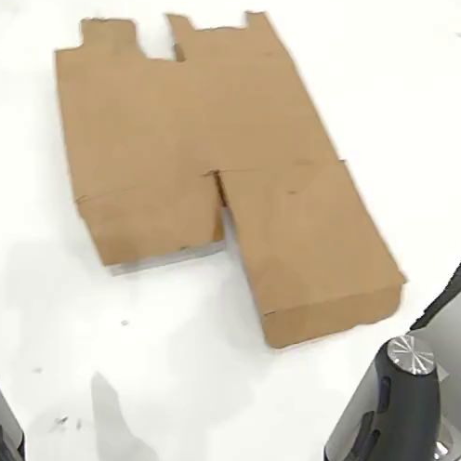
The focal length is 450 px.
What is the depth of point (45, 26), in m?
0.34
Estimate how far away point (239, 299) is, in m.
0.25
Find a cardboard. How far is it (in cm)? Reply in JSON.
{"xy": [164, 142], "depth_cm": 26.5}
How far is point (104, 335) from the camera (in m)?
0.24
